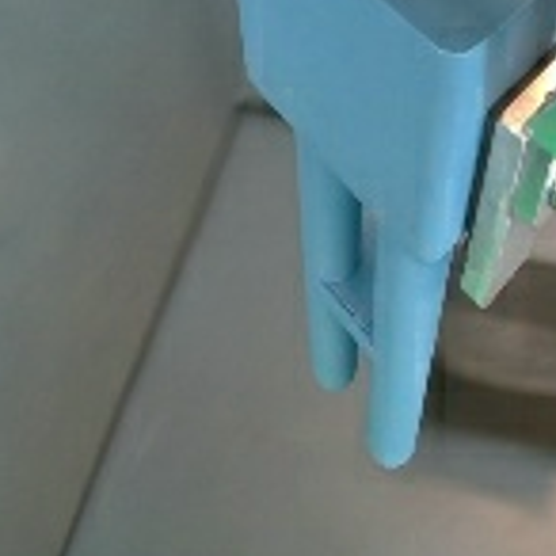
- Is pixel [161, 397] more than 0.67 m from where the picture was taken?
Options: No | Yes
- No
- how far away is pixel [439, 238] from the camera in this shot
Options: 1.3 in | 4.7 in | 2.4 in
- 4.7 in
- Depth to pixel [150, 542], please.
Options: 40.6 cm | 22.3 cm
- 40.6 cm
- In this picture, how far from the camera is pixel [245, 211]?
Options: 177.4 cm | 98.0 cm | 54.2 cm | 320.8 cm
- 54.2 cm
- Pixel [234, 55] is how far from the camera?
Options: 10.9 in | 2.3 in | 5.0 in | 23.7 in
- 23.7 in
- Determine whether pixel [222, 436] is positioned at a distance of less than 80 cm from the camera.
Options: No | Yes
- Yes
